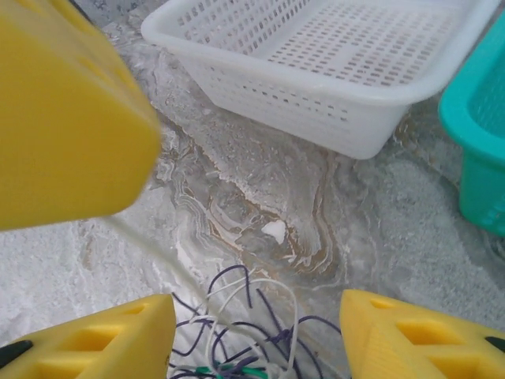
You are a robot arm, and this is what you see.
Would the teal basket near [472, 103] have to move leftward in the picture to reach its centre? yes
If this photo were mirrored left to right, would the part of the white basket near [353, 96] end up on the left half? yes
